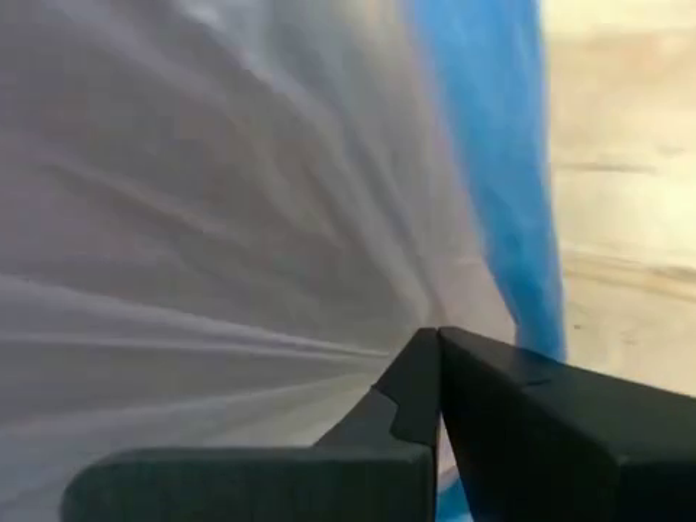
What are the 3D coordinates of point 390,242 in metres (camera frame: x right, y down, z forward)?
(0.019, -0.008, 0.206)

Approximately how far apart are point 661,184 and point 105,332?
0.791 ft

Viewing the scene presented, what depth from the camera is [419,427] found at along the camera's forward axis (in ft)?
0.20

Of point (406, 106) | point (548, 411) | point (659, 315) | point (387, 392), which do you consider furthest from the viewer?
point (406, 106)

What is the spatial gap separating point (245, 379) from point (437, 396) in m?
0.16

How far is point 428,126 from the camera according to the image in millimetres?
203

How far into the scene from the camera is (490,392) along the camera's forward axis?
0.220ft

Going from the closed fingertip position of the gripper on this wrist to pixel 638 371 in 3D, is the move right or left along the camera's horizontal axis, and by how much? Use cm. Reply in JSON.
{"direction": "right", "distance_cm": 8.9}

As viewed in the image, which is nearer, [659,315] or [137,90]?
[659,315]

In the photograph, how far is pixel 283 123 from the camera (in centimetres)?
21.5

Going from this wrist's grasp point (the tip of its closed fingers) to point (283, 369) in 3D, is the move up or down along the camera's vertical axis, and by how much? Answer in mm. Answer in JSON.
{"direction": "down", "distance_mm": 30}

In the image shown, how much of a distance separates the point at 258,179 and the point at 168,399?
0.354ft

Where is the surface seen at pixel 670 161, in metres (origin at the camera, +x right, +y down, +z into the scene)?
(0.121, -0.037, 0.165)

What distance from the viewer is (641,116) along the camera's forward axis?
172mm

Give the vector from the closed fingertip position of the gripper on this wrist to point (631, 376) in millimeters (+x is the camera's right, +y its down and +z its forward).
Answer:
(87, 25, 61)

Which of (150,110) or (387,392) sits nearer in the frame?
(387,392)

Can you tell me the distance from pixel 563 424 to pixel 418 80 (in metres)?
0.18

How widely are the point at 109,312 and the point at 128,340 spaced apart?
0.01m

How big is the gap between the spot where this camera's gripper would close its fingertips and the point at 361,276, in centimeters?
10.5

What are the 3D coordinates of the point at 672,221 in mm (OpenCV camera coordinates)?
(121, -15, 164)

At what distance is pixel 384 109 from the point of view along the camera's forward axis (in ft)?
0.68

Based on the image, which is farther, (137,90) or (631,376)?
(137,90)

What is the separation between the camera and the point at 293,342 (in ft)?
0.72

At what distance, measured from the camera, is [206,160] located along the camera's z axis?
0.712 ft

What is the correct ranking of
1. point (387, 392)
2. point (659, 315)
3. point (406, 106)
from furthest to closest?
point (406, 106) > point (659, 315) > point (387, 392)

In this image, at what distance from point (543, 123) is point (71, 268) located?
217 millimetres

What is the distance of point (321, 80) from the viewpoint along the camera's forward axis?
0.701ft
